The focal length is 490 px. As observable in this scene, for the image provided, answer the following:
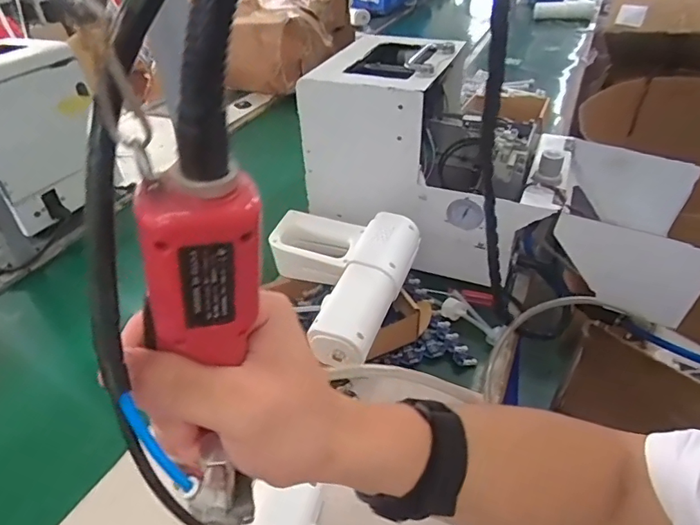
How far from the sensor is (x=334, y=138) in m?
0.653

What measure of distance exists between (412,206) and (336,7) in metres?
1.046

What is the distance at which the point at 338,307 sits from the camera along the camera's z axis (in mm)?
526

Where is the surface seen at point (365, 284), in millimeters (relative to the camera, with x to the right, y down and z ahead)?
(18, 25, 554)

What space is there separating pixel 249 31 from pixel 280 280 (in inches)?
35.69

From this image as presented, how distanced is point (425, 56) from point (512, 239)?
303mm

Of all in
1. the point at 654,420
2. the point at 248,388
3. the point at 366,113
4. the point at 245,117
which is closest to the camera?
the point at 248,388

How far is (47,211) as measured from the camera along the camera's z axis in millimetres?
878

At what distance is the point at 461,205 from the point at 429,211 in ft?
0.147

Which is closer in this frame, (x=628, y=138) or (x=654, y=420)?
(x=654, y=420)

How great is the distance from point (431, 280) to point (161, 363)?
1.862 feet

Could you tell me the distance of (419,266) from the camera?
0.735 meters

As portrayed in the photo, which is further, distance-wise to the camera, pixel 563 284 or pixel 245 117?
pixel 245 117

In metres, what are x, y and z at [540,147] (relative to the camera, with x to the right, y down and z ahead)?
(0.291, -0.177, 0.756)

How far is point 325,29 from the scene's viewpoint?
146.2 cm

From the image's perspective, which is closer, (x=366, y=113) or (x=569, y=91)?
(x=366, y=113)

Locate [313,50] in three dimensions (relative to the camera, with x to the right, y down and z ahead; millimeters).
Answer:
(-97, -554, 1293)

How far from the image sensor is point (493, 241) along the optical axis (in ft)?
1.593

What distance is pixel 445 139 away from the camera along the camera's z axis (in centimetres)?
71.2

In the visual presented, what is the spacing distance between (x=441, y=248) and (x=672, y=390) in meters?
0.465

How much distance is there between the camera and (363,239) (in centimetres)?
61.7

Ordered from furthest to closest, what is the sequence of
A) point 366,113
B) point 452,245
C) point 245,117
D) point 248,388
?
point 245,117
point 452,245
point 366,113
point 248,388

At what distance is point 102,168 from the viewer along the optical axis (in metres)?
0.152
